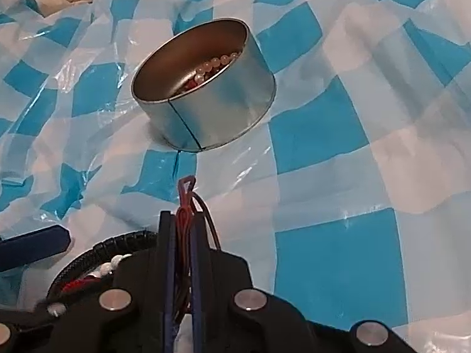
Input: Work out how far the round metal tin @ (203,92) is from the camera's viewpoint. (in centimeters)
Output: 24.8 centimeters
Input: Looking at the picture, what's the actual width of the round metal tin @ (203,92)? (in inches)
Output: 3.6 inches
